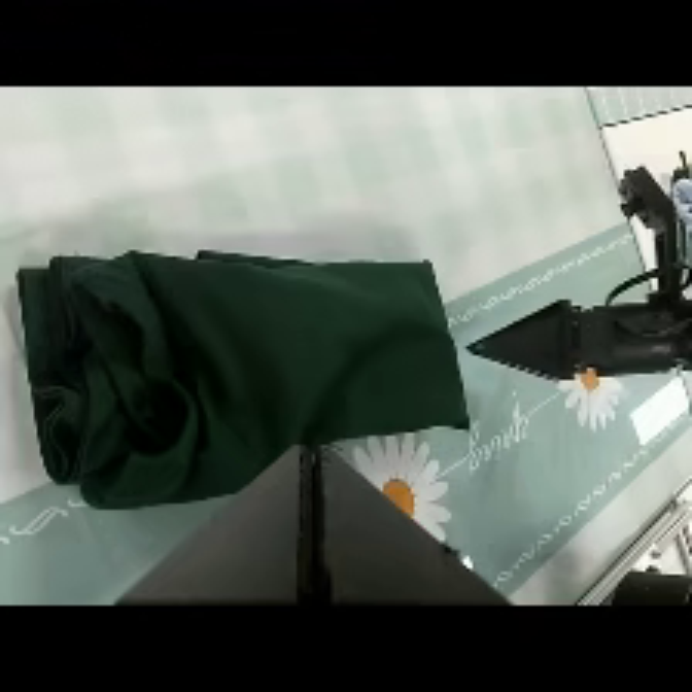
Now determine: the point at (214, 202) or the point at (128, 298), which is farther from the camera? the point at (214, 202)
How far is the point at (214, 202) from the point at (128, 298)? 12.5 cm
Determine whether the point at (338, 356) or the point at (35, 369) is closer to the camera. the point at (35, 369)
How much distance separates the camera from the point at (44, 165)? 45.7 cm
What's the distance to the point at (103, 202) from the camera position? 47.7 cm
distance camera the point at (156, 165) 50.6 cm
